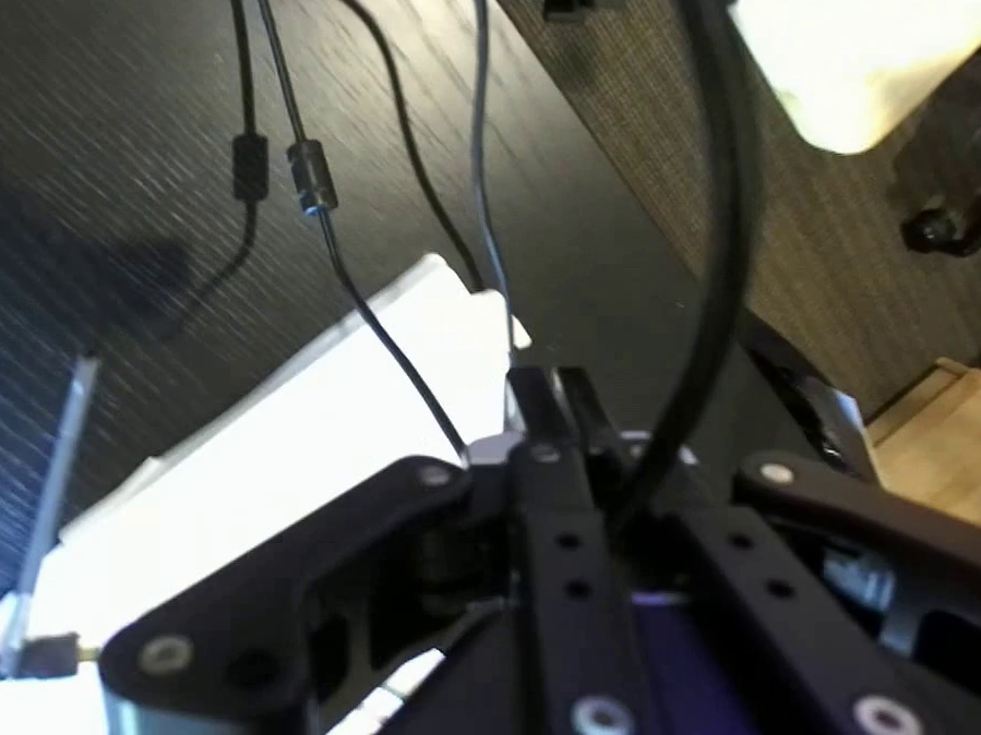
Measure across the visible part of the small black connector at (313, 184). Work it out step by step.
Physical size ~ 3.0 cm
Endpoints: (302, 140), (321, 211)
Apparent size = sqrt((321 - 302)**2 + (211 - 140)**2) = 73 px
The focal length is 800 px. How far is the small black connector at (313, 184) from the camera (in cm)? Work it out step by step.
Distance from the camera = focal length * physical size / apparent size = 800 * 3.0 / 73 = 32.9 cm
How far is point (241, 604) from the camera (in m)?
0.093
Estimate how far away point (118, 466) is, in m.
0.354
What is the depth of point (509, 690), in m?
0.082
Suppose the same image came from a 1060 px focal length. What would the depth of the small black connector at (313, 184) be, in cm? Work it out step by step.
Distance from the camera = focal length * physical size / apparent size = 1060 * 3.0 / 73 = 43.6 cm
